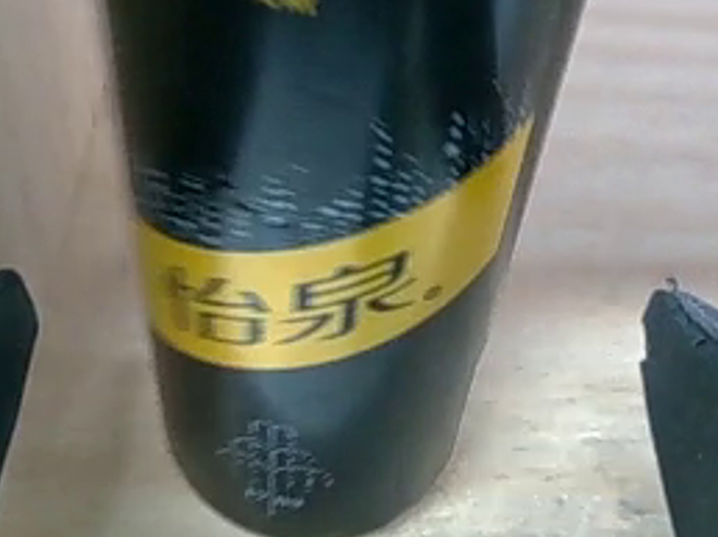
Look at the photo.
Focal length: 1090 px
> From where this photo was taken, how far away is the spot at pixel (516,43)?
11.1 centimetres.
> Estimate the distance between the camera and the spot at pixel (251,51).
I'd estimate 10.5 centimetres.
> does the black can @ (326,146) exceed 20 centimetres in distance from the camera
nope
